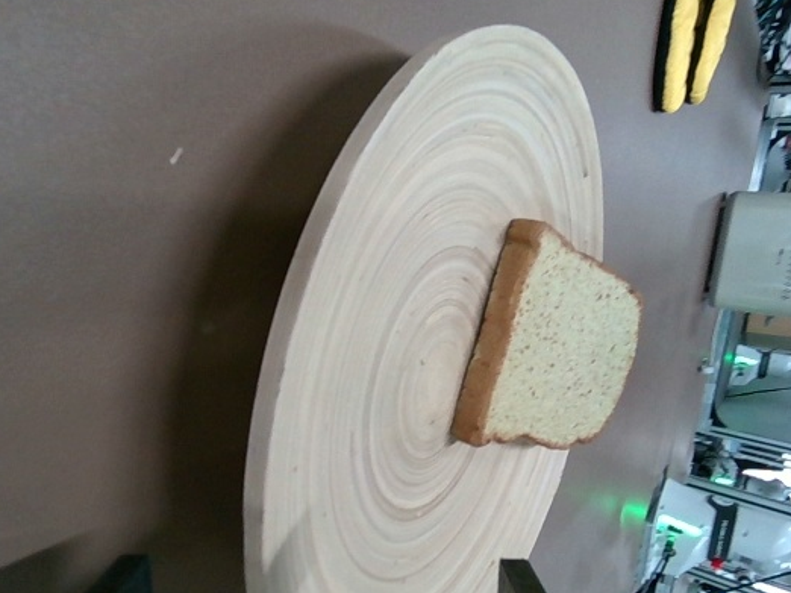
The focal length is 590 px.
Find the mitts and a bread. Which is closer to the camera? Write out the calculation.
Mitts: at (693, 40), depth ≈ 57.9 cm
Bread: at (556, 343), depth ≈ 31.7 cm
Compare the depths: 31.7 < 57.9
Closer: bread
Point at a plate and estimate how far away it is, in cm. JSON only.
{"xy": [375, 434], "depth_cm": 24.1}
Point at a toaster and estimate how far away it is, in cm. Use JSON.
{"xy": [772, 251], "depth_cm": 117.0}
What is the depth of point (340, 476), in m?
0.22
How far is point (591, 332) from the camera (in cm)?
33.7
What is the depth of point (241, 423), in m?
0.20
